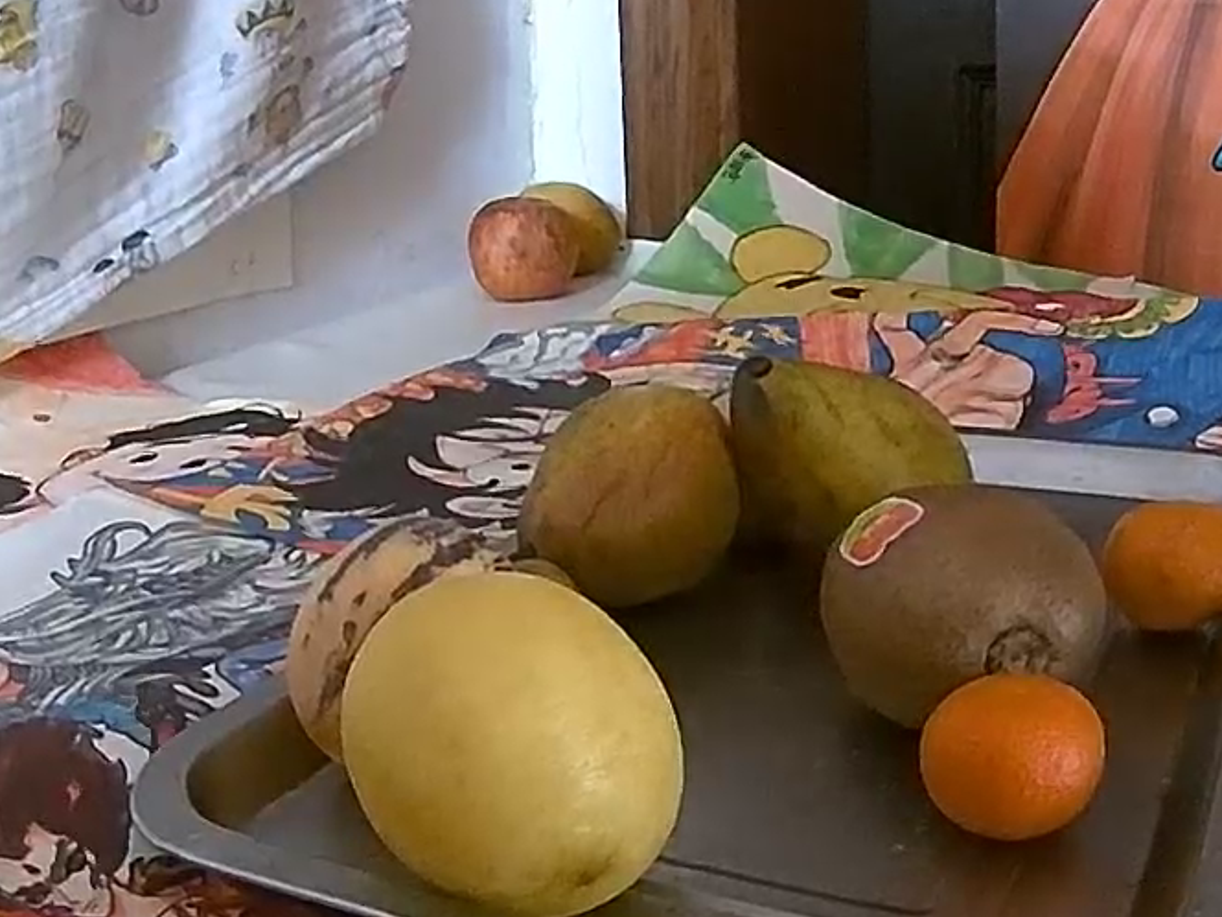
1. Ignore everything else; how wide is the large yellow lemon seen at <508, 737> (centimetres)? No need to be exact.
around 6 centimetres
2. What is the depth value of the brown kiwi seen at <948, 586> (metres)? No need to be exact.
around 0.26 metres
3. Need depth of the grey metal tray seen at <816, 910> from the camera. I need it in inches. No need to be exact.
around 9 inches
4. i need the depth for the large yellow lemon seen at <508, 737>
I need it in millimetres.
around 210 millimetres
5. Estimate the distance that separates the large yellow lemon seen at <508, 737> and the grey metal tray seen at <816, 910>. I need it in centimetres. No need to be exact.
around 6 centimetres
